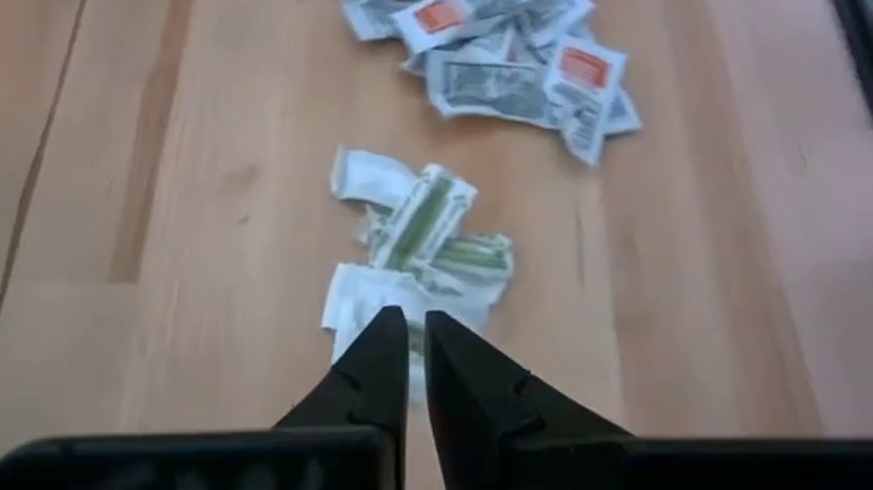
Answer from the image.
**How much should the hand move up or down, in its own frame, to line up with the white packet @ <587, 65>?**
5.3cm up.

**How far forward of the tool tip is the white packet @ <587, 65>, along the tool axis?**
About 14.1cm.

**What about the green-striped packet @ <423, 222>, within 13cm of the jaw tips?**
Yes.

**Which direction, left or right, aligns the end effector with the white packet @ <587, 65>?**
Right.

